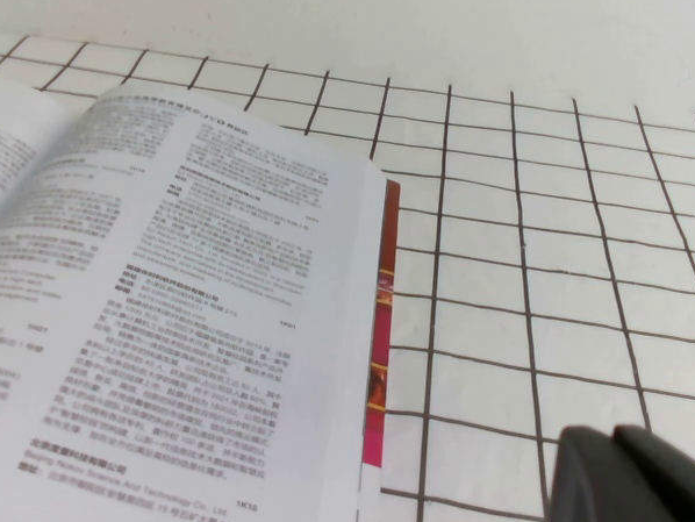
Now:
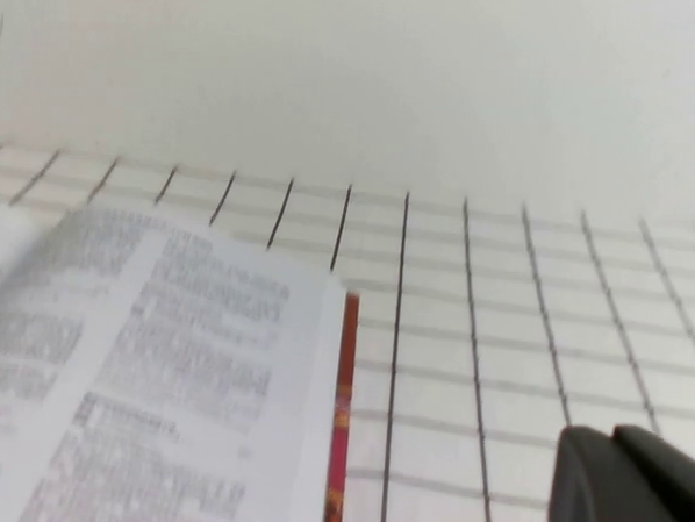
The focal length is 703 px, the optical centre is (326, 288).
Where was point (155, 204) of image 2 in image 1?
[186, 89]
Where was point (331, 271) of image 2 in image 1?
[371, 158]
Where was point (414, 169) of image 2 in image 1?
[458, 56]
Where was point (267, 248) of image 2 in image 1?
[305, 134]
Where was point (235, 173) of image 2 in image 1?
[269, 64]
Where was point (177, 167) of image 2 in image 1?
[208, 57]
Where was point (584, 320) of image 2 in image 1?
[636, 210]
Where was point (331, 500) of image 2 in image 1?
[375, 370]
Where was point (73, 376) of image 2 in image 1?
[113, 247]
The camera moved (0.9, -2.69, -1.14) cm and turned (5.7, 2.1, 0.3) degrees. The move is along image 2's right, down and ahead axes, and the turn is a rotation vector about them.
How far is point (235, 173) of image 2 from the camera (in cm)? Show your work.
Same point in image 1: (269, 64)
Lens distortion: small
With the camera's turn undone = (269, 64) rotated by (-5.7, -2.1, -0.3) degrees = (244, 139)
Parallax in y = 139 − 173 = -34 px
Pixels from centre = 139 − 288 = -149 px
Depth = (focal length × move down − pixels from centre × move ahead) ÷ parallax = (703 × (-2.69) − (-149) × (-1.14)) ÷ (-34) = (-1891.07 − 169.86) ÷ (-34) = -2060.93 ÷ (-34) = 60.6 cm
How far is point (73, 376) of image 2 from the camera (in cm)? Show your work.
Same point in image 1: (113, 247)
Lens distortion: small
With the camera's turn undone = (113, 247) rotated by (-5.7, -2.1, -0.3) degrees = (85, 318)
Parallax in y = 318 − 376 = -58 px
Pixels from centre = 318 − 288 = 30 px
Depth = (focal length × move down − pixels from centre × move ahead) ÷ parallax = (703 × (-2.69) − 30 × (-1.14)) ÷ (-58) = (-1891.07 − (-34.2)) ÷ (-58) = -1856.87 ÷ (-58) = 32.0 cm
